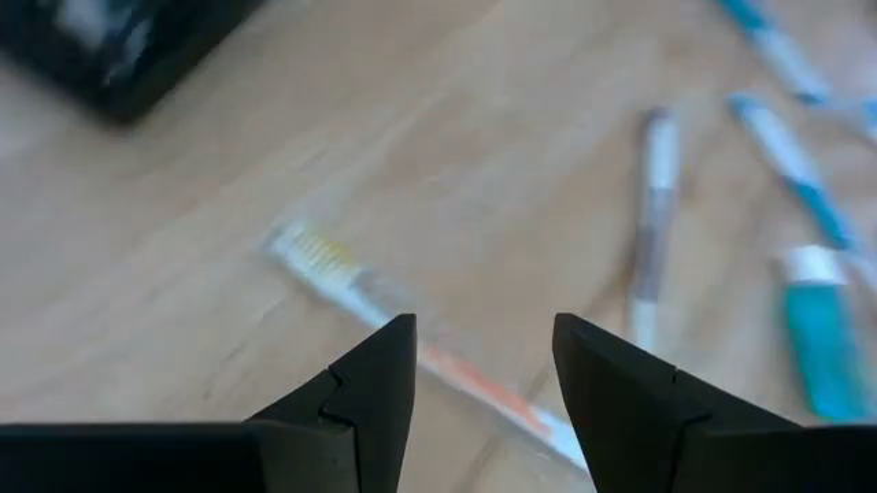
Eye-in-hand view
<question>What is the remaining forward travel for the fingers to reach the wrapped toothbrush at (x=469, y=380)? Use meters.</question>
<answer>about 0.050 m</answer>
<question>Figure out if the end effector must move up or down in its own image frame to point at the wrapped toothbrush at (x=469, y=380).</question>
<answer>down</answer>
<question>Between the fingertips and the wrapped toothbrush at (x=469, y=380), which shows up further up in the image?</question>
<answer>the fingertips</answer>
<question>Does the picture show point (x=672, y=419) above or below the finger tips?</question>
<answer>below</answer>
